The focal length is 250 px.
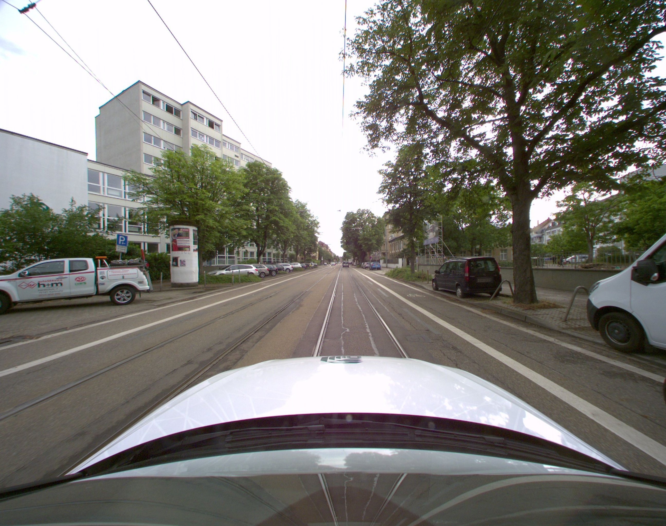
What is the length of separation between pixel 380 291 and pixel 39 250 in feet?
57.2

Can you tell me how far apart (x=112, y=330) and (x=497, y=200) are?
13.5 meters

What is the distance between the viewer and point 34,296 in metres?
8.26

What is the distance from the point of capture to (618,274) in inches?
175

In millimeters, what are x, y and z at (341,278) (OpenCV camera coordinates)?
(332, 1575, 23292)

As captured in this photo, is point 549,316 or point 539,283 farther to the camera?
point 539,283

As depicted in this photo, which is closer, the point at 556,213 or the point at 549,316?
the point at 549,316

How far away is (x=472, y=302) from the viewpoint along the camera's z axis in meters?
9.55

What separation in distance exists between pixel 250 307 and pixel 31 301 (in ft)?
23.3

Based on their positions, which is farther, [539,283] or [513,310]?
[539,283]

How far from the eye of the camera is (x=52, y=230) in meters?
12.4

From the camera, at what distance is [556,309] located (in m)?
7.14

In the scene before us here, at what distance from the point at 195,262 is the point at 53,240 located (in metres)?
7.21

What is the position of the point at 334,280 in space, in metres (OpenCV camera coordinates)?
(-0.29, 1.58, 20.52)

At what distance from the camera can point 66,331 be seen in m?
6.28

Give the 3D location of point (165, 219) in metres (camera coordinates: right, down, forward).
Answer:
(-13.40, -3.25, 19.39)

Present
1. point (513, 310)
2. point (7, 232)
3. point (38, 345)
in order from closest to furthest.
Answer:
point (38, 345) < point (513, 310) < point (7, 232)

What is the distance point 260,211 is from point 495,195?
96.1 ft

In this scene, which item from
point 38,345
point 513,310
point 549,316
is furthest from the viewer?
point 513,310

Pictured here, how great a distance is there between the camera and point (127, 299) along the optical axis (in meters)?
9.83

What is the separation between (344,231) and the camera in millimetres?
66788

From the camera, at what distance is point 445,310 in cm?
789

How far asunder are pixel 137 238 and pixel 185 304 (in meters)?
25.0
